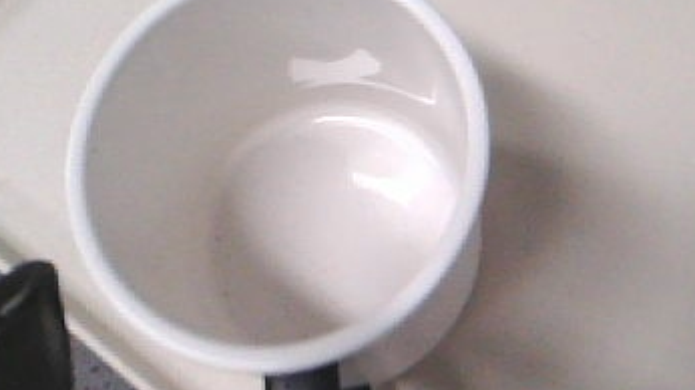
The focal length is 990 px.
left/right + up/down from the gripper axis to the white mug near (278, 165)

left: 3.8cm, down: 7.0cm

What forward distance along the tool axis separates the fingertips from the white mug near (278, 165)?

17.8cm

